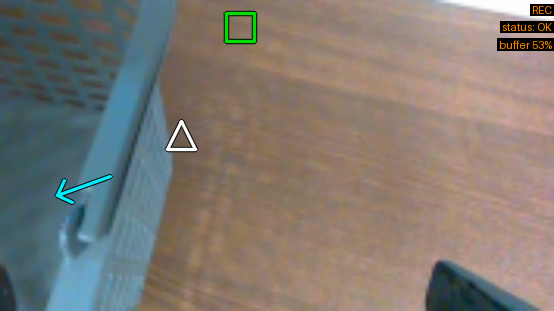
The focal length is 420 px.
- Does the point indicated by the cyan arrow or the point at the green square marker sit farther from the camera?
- the point at the green square marker
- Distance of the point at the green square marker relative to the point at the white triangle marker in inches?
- about 6.2 inches
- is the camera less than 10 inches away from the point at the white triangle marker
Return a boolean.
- false
